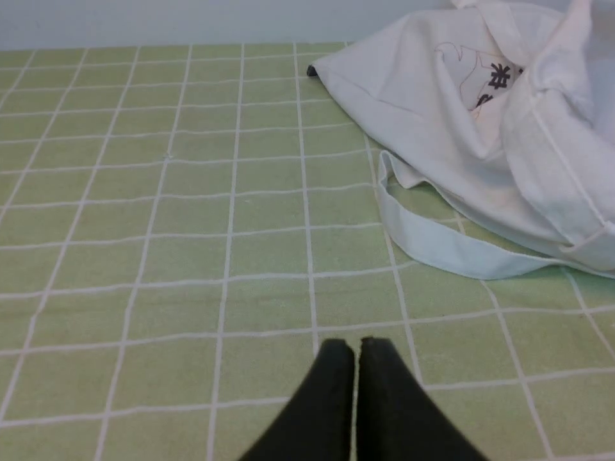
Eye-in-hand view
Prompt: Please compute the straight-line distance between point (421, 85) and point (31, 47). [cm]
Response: approx 39.6 centimetres

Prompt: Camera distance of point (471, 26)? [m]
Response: Roughly 0.432 metres from the viewpoint.

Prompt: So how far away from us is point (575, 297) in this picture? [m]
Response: I'd say 0.326 metres.

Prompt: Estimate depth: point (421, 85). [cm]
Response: The depth is 42.5 centimetres.

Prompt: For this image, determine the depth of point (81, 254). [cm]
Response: It's about 37.0 centimetres away.

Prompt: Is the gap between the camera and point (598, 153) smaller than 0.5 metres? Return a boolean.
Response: true

